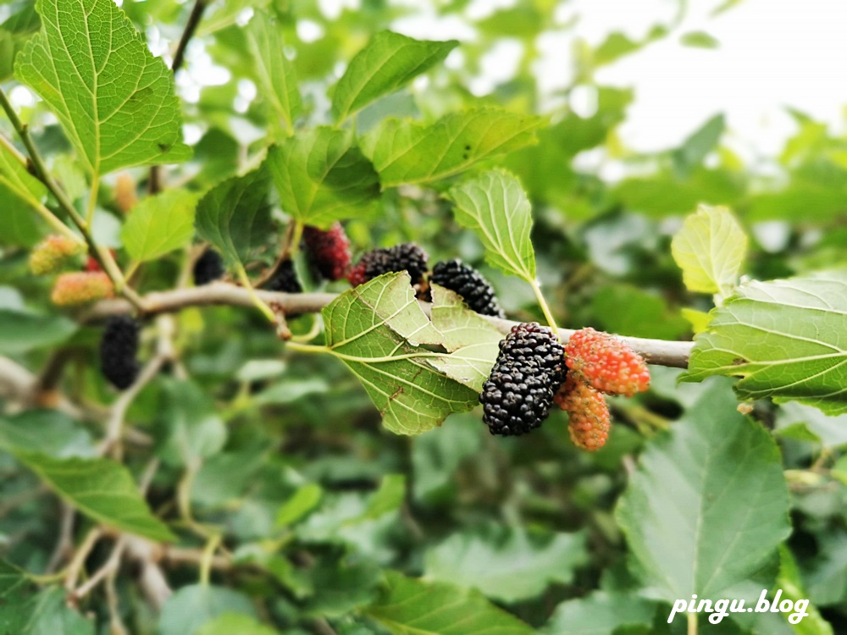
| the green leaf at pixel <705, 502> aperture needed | 5.8 centimeters |
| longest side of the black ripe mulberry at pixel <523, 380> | 2.4 centimeters |
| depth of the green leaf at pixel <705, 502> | 22.5 centimeters |
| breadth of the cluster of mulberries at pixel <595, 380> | 1.7 centimeters |
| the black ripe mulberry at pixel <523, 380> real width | 1.4 centimeters |
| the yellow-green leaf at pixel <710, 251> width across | 2.1 centimeters |
